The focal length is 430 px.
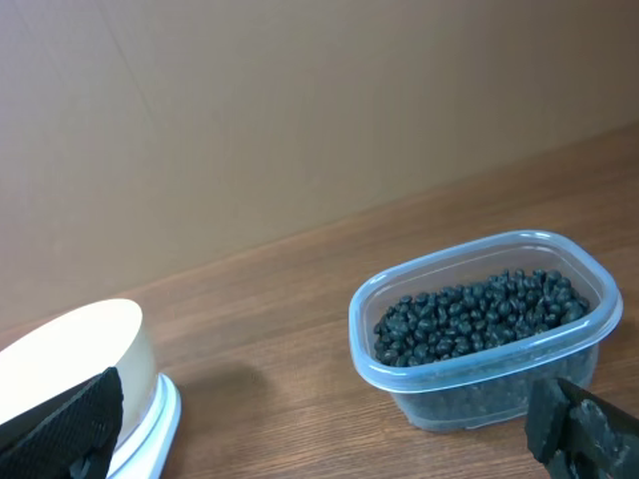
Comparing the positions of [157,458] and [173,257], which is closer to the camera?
[157,458]

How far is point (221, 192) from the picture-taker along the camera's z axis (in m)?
0.619

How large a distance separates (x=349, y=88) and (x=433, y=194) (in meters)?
0.183

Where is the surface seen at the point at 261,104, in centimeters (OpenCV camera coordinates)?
(-7.5, -17.5, 56.3)

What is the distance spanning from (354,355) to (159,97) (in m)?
0.452

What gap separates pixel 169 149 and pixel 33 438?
56.9 cm

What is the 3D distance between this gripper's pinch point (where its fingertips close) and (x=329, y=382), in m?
0.275

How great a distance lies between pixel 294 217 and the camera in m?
0.635

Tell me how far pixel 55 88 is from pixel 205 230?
10.38 inches

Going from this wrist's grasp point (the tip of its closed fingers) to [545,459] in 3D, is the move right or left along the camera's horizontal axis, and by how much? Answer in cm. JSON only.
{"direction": "right", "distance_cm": 4.6}

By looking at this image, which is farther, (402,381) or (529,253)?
(529,253)

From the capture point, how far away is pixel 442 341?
28.8cm

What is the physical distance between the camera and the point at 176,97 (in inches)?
22.12

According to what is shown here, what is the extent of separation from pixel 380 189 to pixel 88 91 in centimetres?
40.5

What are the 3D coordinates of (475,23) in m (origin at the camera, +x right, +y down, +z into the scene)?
(0.189, -0.262, 0.513)

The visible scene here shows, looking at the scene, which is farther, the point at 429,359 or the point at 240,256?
the point at 240,256

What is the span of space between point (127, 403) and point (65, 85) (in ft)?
1.441

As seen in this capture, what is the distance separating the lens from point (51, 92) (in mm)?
563

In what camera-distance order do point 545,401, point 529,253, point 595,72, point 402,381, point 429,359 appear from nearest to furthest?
1. point 545,401
2. point 402,381
3. point 429,359
4. point 529,253
5. point 595,72

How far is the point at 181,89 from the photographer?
1.825 ft

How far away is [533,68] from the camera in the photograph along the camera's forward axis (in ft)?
1.752

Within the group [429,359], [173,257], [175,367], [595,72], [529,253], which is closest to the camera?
[429,359]

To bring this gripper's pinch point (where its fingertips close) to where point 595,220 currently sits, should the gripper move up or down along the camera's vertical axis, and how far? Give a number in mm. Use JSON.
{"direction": "up", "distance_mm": 54}

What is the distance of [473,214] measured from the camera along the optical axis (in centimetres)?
50.8

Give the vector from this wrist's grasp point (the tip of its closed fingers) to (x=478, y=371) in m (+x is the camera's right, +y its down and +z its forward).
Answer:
(0.083, 0.036, 0.133)

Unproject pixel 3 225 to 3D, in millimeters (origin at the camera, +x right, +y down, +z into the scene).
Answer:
(-470, -21, 650)

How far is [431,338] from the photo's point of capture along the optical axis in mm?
291
